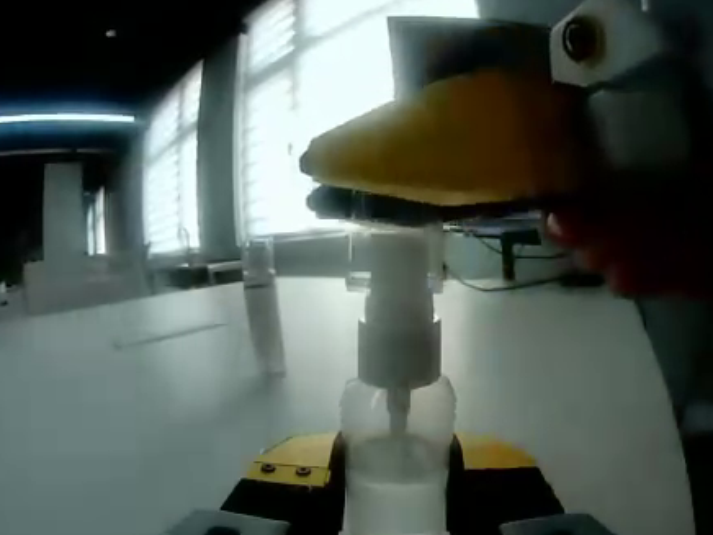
[request] With the spot at (417, 503) as zero, what's the depth of the spot at (311, 128)? In millimetres, please. Leave out the unit.
[reply] 1695
[request] With the pump bottle at (398, 472) as zero, what's the depth of the spot at (234, 54)? In millimetres, please. Leave out the unit.
[reply] 2147
[request] With the spot at (556, 126) as zero, what's the depth of the spot at (499, 445)? In millimetres, please. Leave out the unit.
[reply] 28
